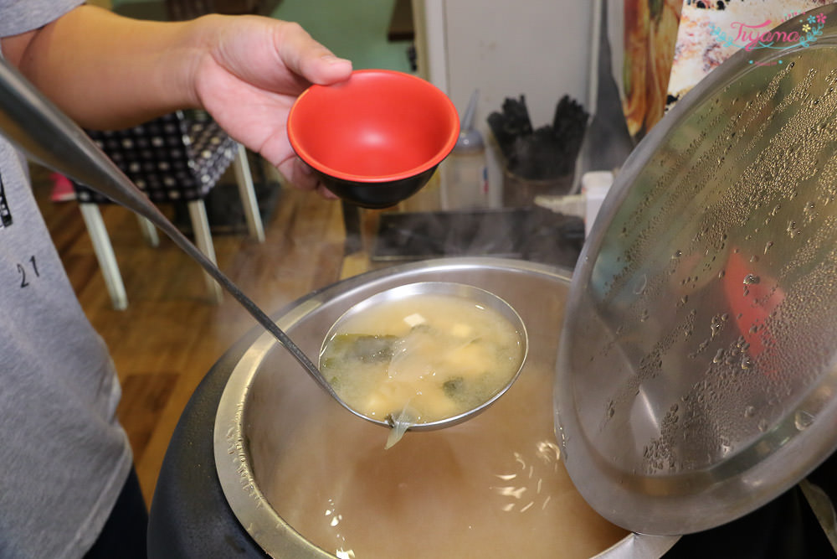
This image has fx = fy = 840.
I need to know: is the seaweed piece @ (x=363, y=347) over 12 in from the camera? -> yes
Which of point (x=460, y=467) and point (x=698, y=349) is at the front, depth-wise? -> point (x=698, y=349)
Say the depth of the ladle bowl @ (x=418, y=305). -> around 21.2 in
